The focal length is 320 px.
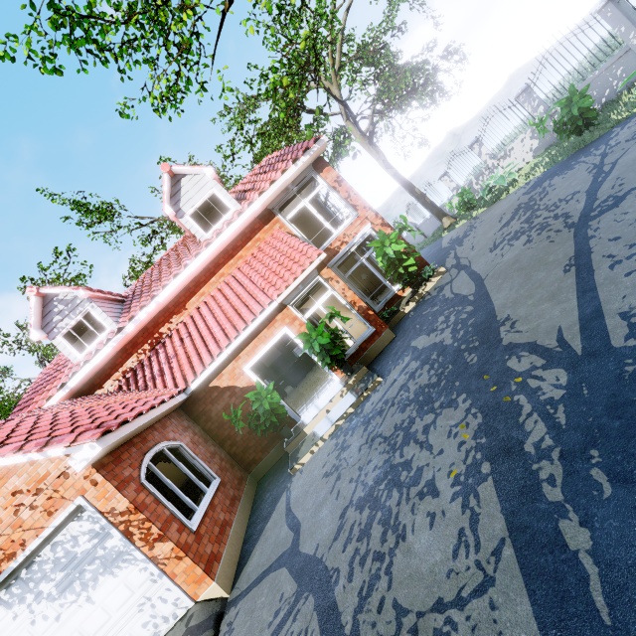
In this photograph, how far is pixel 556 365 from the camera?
343 cm

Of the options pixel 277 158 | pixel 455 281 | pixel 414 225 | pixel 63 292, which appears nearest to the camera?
pixel 455 281

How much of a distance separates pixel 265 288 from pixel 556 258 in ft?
23.1

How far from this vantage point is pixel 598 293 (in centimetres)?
379

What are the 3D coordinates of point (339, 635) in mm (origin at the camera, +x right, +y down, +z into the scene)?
(199, 2954, 2959)

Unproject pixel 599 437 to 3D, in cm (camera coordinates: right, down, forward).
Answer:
(219, 93, 247)

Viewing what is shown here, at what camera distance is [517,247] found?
7.20 m

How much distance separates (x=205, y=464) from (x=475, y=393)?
6448 millimetres

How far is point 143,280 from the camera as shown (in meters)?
13.8

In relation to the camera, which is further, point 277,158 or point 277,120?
point 277,120

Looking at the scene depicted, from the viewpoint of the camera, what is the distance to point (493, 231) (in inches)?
398

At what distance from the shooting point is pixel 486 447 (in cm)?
331

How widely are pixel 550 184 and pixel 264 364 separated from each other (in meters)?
17.1

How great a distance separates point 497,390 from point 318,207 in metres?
13.7

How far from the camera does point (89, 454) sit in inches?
192

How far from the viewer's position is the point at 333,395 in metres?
8.52

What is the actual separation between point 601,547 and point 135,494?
20.2 feet

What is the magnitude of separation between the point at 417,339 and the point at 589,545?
5.86 m

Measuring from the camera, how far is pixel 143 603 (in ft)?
17.2

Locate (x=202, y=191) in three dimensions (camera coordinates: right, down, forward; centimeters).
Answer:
(-414, -454, 1138)

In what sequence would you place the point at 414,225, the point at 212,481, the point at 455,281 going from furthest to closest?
1. the point at 414,225
2. the point at 455,281
3. the point at 212,481

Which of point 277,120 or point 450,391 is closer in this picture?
point 450,391

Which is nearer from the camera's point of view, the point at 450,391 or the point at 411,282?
the point at 450,391
